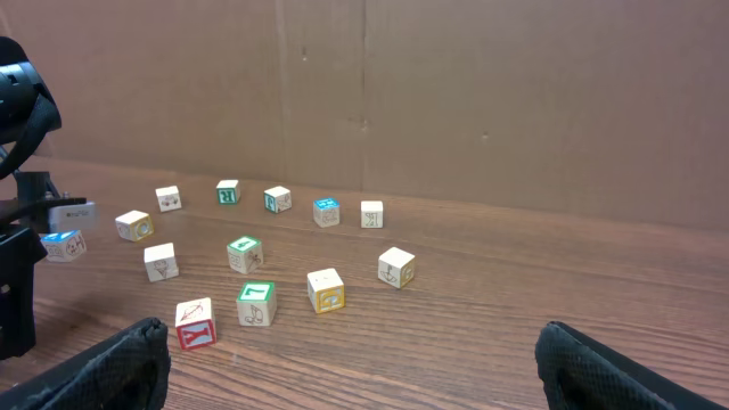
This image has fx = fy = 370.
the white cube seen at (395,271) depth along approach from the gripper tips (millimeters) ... 263
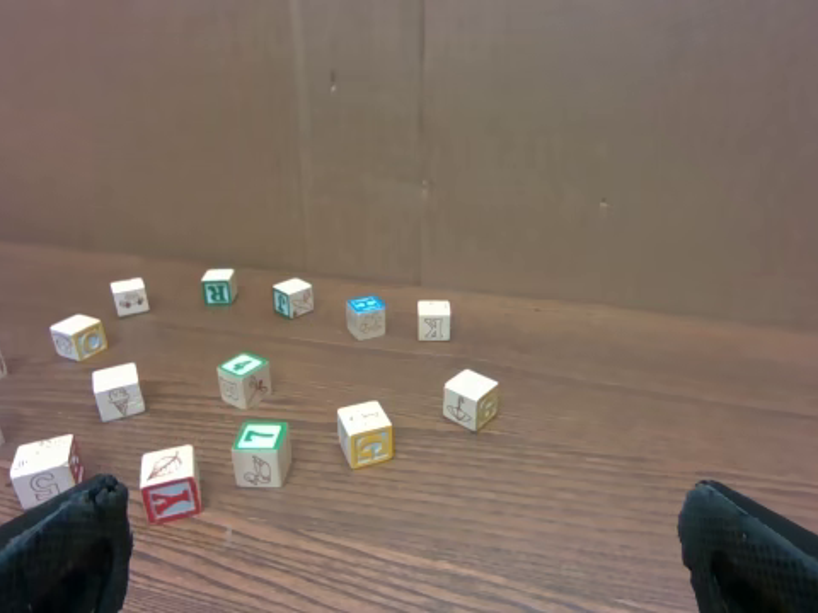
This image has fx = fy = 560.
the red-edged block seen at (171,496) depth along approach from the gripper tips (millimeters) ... 172
